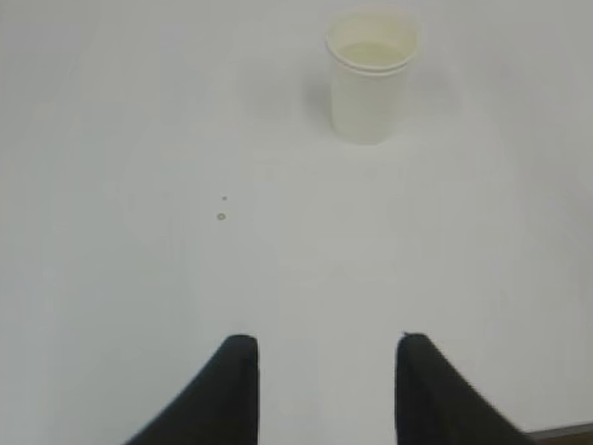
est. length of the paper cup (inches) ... 4.0
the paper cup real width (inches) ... 2.1
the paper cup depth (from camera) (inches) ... 19.4
